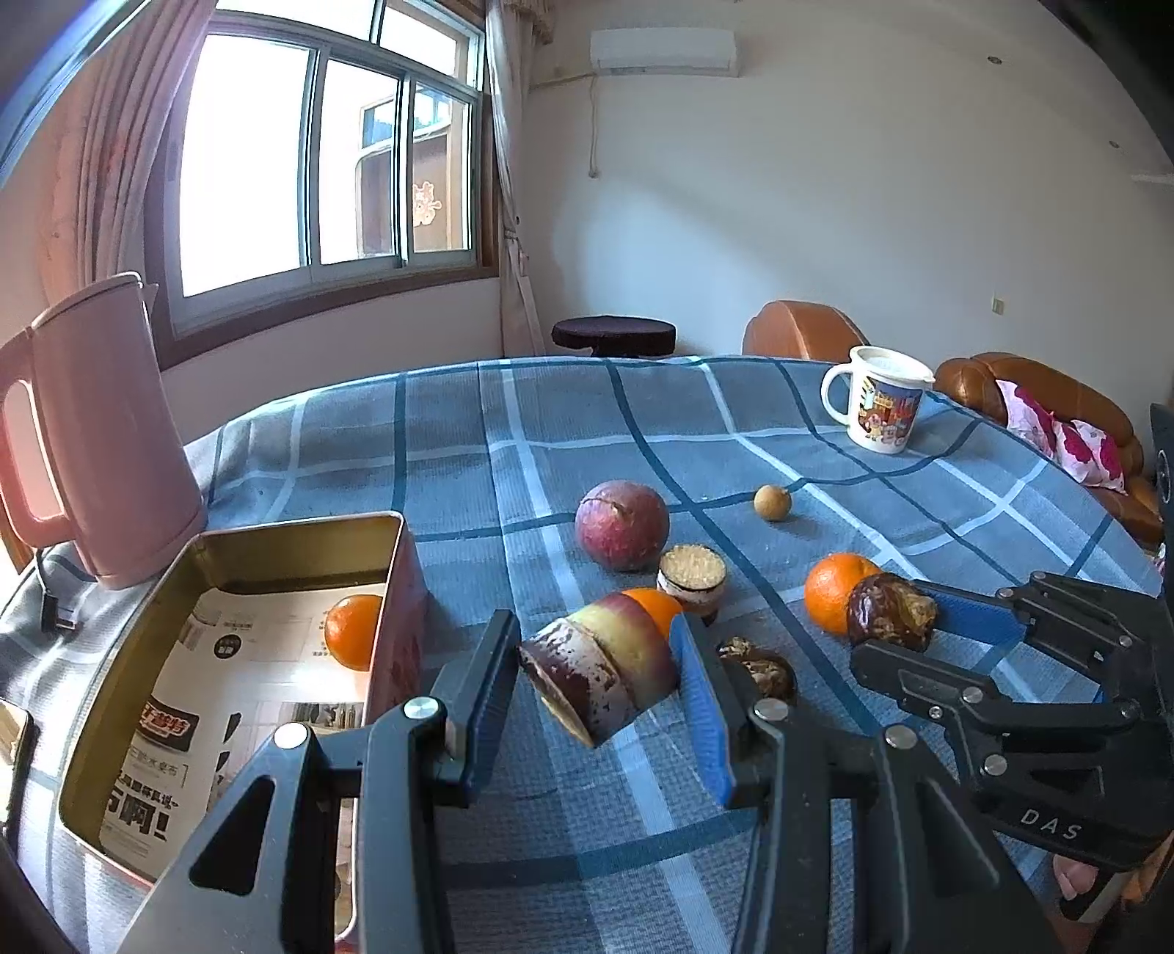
Q: To move the small brown fruit @ (772, 501) toward the middle of the image, do I slide it left or right?
A: left
Q: Would a robot that believes the red round fruit @ (621, 518) is further left than the orange @ (829, 584) in this view be mistaken?
A: no
Q: If the small brown fruit @ (772, 501) and the orange @ (829, 584) swapped places, would the small brown fruit @ (772, 501) end up farther from the camera than it is now?
A: no
Q: Would the orange @ (829, 584) take up more of the picture if it were relocated to the small brown fruit @ (772, 501)'s position?
A: no
Q: In the camera image, which way should you not move to go from the orange @ (829, 584) toward the red round fruit @ (621, 518), left or right?
A: right
